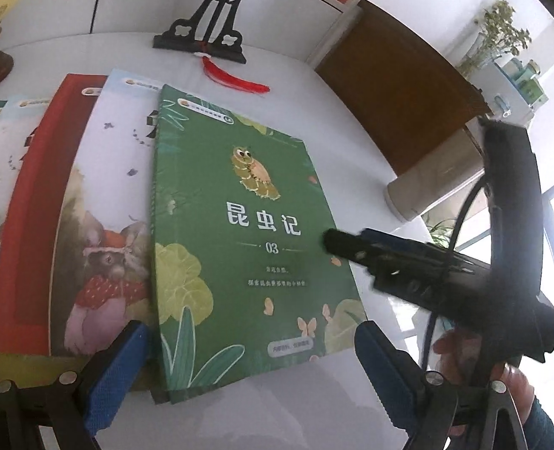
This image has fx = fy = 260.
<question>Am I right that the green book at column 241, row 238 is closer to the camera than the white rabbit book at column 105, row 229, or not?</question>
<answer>No.</answer>
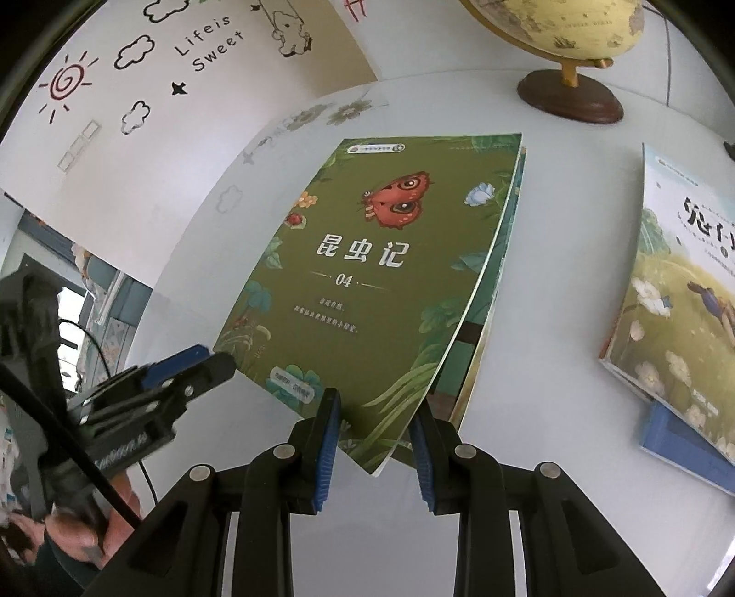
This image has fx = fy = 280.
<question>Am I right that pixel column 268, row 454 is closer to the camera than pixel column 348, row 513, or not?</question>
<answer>Yes.</answer>
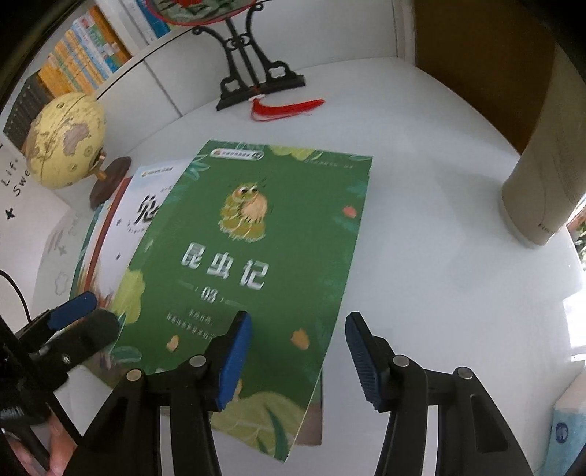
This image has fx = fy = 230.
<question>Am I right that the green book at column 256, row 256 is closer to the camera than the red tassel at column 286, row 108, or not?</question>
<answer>Yes.</answer>
